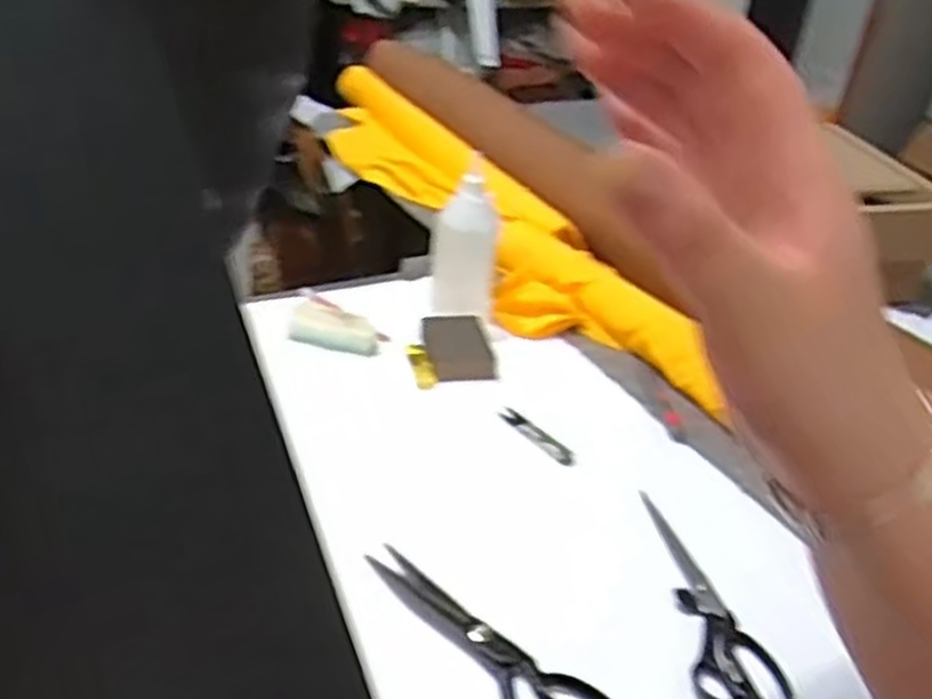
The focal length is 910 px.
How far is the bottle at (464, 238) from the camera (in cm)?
104.8
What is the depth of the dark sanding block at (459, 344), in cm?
100.1
